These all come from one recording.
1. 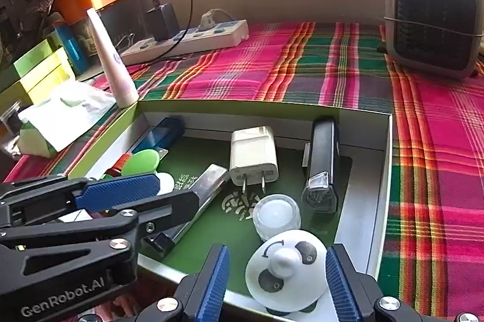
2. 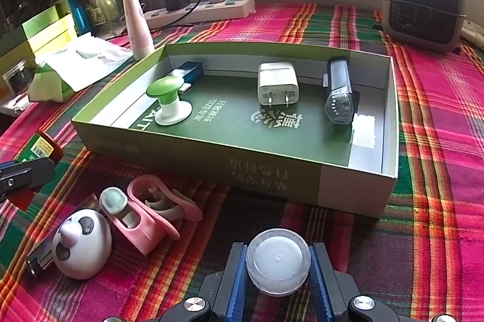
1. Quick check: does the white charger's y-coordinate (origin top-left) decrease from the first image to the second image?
yes
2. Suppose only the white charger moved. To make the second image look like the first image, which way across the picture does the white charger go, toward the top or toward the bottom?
toward the bottom
